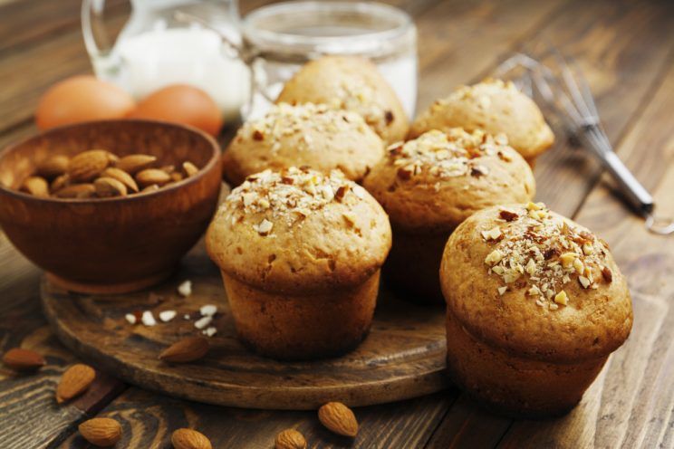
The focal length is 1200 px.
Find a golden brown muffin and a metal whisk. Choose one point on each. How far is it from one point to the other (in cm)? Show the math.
Golden brown muffin: pixel (531, 308), depth ≈ 41.3 cm
Metal whisk: pixel (582, 122), depth ≈ 63.3 cm
Difference in the image plane ≈ 10.4 cm
Depth difference = 63.3 - 41.3 = 22.0 cm
Straight-line distance = √(difference in the image plane² + depth difference²) = √(10.4² + 22.0²) = 24.3 cm
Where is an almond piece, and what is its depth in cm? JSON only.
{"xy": [186, 350], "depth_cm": 45.6}
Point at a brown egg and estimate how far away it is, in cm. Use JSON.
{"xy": [81, 102], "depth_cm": 60.8}
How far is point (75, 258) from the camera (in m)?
0.48
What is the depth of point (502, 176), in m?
0.48
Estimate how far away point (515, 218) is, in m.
0.44
